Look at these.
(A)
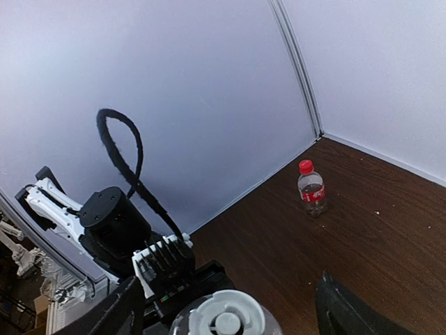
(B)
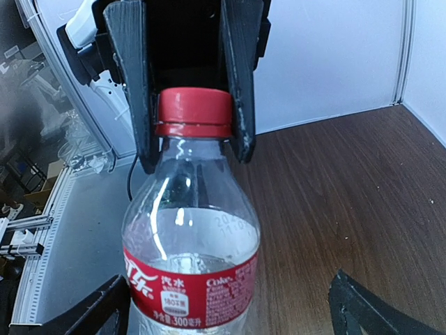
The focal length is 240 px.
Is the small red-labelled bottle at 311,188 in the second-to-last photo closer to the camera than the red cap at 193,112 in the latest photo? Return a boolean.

false

